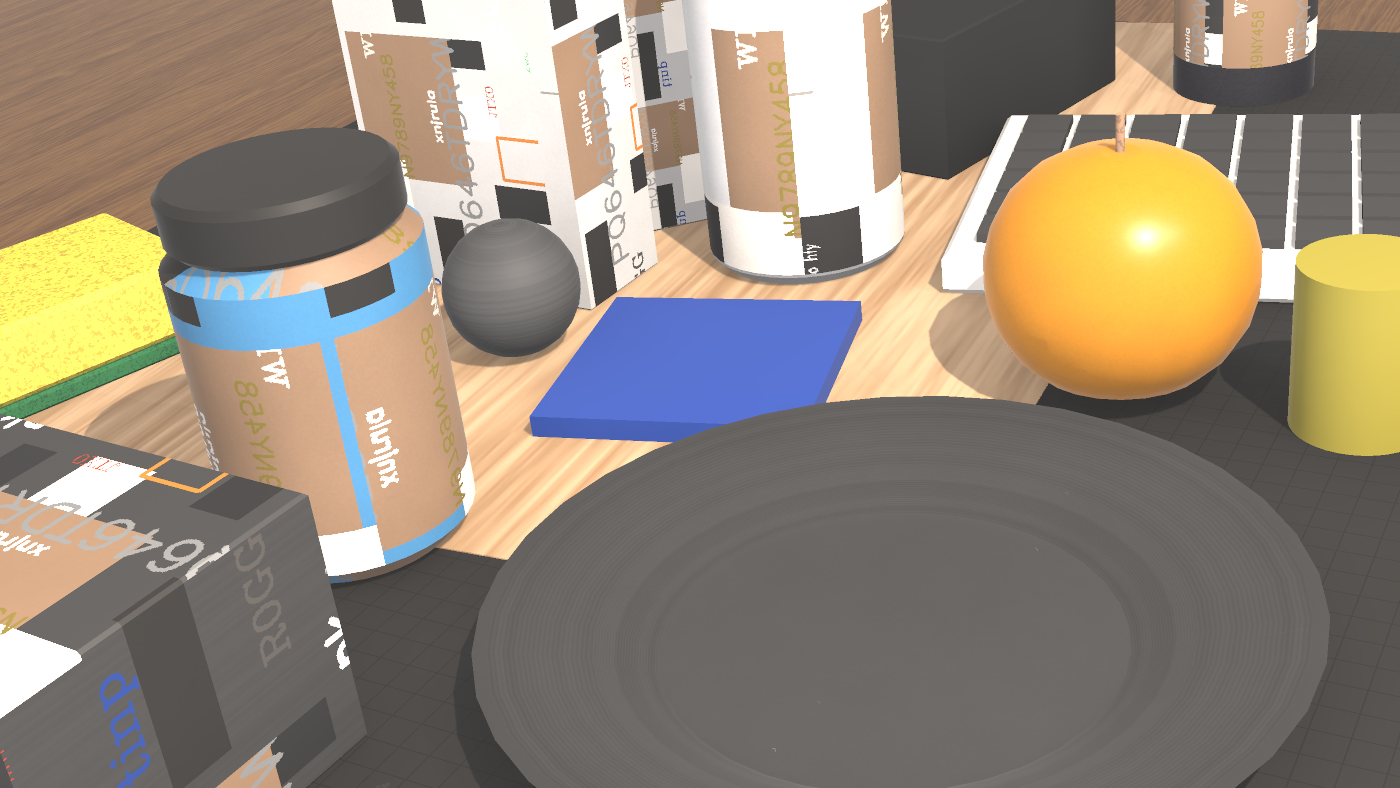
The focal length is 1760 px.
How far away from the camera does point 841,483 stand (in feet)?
1.46

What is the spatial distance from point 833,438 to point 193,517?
17.0 cm

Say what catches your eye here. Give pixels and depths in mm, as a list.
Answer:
- jar (318, 338): 408 mm
- tile (696, 366): 516 mm

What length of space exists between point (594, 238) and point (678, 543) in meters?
0.17

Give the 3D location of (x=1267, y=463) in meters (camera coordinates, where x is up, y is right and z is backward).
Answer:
(-0.018, 0.144, -0.447)

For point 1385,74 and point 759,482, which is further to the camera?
point 1385,74

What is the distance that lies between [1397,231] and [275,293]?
12.84 inches

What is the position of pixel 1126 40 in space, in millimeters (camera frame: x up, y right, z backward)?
(154, 185, -765)

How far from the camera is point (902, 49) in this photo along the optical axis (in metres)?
0.63

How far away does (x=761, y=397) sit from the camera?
19.44 inches

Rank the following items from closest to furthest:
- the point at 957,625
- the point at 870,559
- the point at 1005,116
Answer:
the point at 957,625 < the point at 870,559 < the point at 1005,116

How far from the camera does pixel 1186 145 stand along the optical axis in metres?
0.60

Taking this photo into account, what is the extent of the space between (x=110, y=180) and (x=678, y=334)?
2650 mm

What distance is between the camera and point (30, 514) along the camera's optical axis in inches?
14.29

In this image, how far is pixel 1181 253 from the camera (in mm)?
442

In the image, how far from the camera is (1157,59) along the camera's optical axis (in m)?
0.74

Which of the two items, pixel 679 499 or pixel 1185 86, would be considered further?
pixel 1185 86

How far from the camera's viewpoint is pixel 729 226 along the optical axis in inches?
22.60
